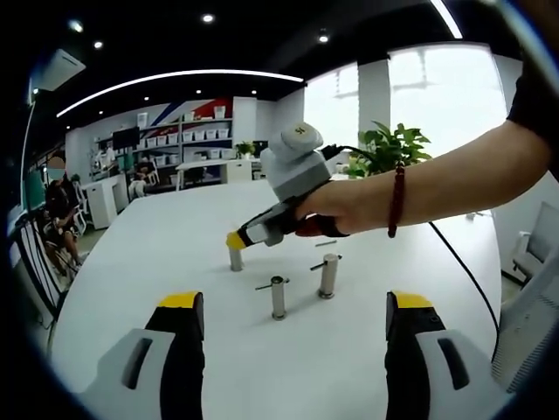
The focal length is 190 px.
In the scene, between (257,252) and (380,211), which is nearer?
(380,211)

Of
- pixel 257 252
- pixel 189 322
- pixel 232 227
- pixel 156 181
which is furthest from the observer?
pixel 156 181

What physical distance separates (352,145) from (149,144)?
5.16 meters

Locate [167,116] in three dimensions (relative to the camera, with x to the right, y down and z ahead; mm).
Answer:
(-3724, -2888, 4104)

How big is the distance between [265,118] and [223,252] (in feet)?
19.89

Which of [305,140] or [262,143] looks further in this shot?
[262,143]

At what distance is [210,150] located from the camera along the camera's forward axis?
4772 millimetres

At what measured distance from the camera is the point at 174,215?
526 mm

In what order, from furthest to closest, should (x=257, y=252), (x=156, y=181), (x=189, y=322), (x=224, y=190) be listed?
(x=156, y=181) → (x=224, y=190) → (x=257, y=252) → (x=189, y=322)

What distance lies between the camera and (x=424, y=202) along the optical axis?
0.443ft

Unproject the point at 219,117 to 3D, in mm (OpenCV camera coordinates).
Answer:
(-2079, -2780, 4631)

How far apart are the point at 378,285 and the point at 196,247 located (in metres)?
0.36

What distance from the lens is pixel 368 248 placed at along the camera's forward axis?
36.9cm

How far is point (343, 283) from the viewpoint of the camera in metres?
0.27

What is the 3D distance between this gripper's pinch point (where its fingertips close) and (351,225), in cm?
10.4

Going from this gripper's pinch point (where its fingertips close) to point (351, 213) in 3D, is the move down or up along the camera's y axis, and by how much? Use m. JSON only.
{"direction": "up", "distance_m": 0.057}

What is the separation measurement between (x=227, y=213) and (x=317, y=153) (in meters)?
0.44

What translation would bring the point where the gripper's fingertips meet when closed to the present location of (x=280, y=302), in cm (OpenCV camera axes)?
(-1.5, 4.5, 8.0)

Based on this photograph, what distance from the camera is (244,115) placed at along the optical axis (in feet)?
16.75

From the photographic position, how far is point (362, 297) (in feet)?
0.78

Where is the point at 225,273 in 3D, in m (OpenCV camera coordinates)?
(-0.109, 0.102, 0.286)

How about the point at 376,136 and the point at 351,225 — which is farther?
the point at 376,136

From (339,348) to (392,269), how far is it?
19.4 centimetres

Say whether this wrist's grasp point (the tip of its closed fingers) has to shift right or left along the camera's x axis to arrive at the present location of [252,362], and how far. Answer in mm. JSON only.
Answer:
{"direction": "left", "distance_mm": 43}

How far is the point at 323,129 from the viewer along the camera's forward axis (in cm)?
373.0

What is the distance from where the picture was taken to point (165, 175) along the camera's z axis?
13.804ft

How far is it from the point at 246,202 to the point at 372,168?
1.820 ft
